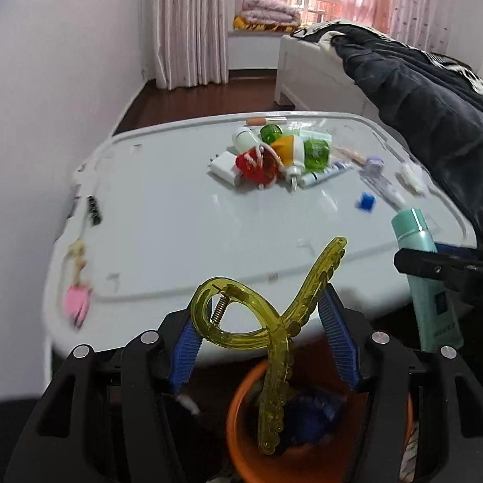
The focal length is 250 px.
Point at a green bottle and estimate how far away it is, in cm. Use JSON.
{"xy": [316, 154], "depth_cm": 34.7}
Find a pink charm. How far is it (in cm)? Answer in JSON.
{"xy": [76, 304], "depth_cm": 19.5}
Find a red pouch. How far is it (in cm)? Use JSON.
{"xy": [255, 168], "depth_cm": 32.1}
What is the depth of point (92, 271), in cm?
23.4
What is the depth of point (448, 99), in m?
0.370
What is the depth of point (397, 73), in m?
0.454
